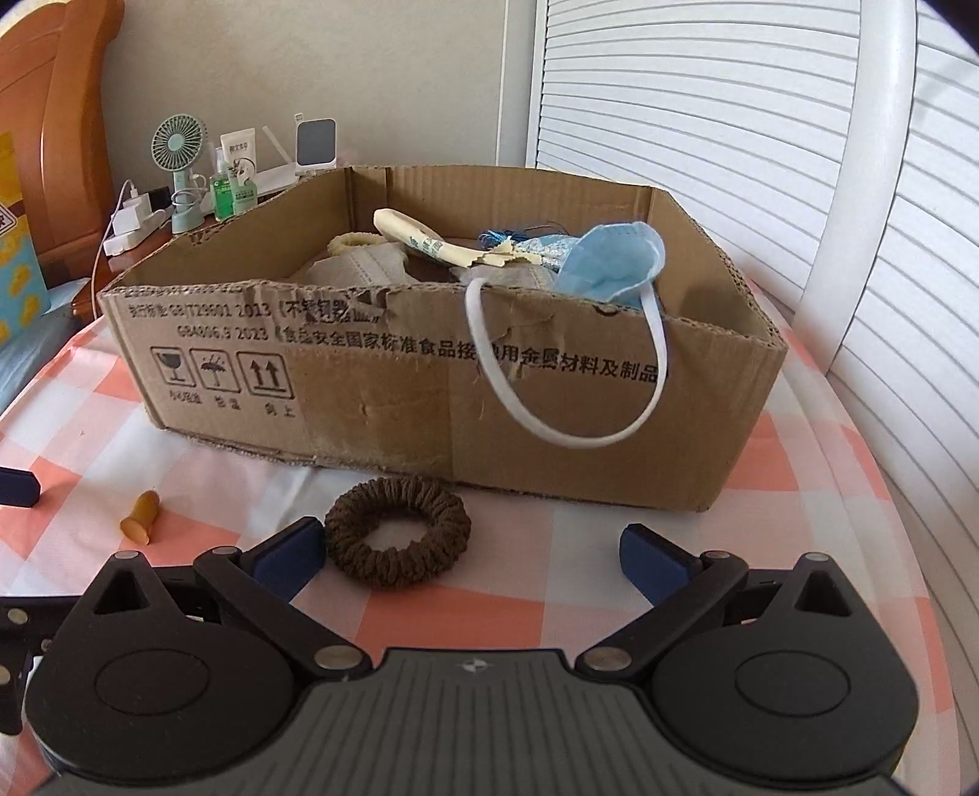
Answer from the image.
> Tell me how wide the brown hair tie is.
roughly 4.8 centimeters
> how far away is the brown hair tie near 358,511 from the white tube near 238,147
65.0 centimeters
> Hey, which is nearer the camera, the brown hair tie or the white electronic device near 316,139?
The brown hair tie is closer.
